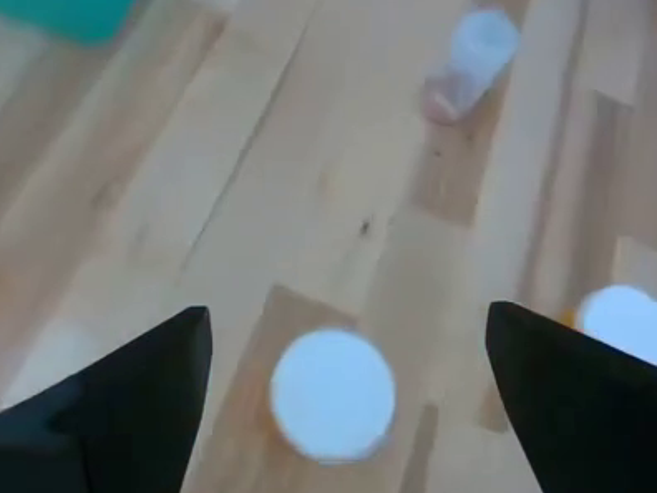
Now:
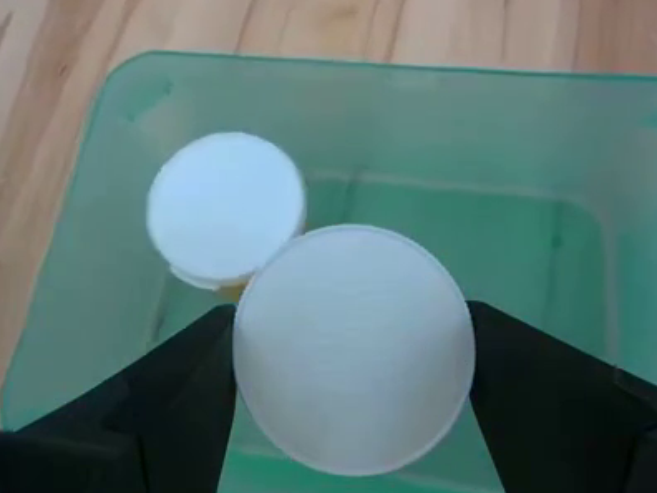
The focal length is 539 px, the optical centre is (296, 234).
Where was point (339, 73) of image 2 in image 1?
out of view
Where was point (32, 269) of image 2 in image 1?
out of view
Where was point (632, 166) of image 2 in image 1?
out of view
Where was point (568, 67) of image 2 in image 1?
out of view
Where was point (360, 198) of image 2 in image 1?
out of view
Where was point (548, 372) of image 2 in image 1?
on the gripper
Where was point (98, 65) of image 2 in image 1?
out of view
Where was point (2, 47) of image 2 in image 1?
out of view
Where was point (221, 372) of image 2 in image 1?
on the gripper
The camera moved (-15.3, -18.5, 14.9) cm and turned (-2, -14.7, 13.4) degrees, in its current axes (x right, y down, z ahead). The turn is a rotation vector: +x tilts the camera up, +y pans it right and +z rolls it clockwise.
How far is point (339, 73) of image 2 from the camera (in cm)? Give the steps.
Match in image 1: out of view, so can't triangulate
Estimated depth ≈ 17.0 cm
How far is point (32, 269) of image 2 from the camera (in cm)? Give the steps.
Match in image 1: out of view, so can't triangulate
Estimated depth ≈ 22.9 cm
